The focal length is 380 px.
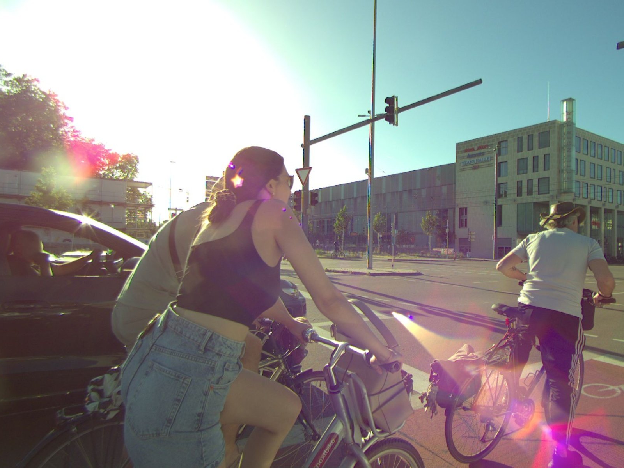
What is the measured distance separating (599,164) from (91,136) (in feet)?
282

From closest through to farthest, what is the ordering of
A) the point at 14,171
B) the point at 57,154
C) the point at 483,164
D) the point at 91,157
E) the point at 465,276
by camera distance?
the point at 465,276 < the point at 14,171 < the point at 57,154 < the point at 91,157 < the point at 483,164

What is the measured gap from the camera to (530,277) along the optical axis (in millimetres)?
2683

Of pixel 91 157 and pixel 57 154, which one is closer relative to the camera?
pixel 57 154

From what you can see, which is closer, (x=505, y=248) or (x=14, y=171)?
(x=505, y=248)

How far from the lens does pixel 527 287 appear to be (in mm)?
2672

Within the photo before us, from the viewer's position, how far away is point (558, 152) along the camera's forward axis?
5978cm

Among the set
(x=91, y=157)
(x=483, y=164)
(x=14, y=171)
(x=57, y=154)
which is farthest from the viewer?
(x=483, y=164)

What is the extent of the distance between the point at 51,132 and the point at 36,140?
419 cm

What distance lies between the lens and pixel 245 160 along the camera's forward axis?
120 centimetres

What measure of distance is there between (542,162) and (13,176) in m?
70.4

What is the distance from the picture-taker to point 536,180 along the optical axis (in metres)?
60.6

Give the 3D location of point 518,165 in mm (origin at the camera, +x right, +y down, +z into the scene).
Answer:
(34154, -10951, 63039)

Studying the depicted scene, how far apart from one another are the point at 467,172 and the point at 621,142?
29.9 metres

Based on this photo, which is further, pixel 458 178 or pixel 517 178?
pixel 458 178

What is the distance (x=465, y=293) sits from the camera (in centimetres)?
1038

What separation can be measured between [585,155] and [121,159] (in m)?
80.6

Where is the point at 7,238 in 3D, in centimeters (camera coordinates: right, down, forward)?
(-265, 4, 339)

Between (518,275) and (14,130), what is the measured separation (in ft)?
189

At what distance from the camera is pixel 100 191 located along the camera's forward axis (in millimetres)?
43913

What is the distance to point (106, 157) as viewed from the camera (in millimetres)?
62937

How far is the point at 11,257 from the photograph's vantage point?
11.3 feet

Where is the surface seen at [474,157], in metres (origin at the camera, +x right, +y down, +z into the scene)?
(29.52, -13.28, 69.06)
